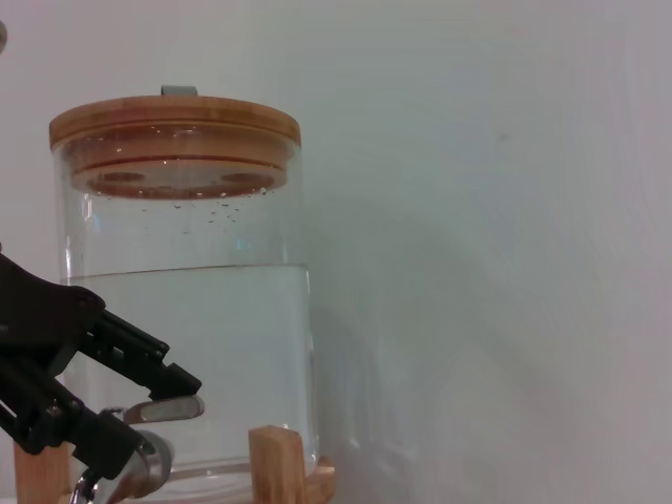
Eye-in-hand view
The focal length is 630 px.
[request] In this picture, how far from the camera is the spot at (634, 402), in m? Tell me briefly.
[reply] In this image, the depth of the spot at (634, 402) is roughly 0.385 m.
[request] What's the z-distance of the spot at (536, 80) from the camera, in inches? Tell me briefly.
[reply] In camera coordinates, the spot at (536, 80) has a depth of 16.4 in.
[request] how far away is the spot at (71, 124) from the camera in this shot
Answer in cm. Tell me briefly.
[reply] Relative to the camera, the spot at (71, 124) sits at a depth of 35.3 cm.
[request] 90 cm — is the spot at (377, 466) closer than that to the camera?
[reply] yes
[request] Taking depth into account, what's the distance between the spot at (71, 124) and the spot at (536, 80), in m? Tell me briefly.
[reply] Going straight from the spot at (71, 124) to the spot at (536, 80) covers 0.284 m.
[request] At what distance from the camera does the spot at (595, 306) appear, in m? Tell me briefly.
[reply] The spot at (595, 306) has a depth from the camera of 0.396 m.
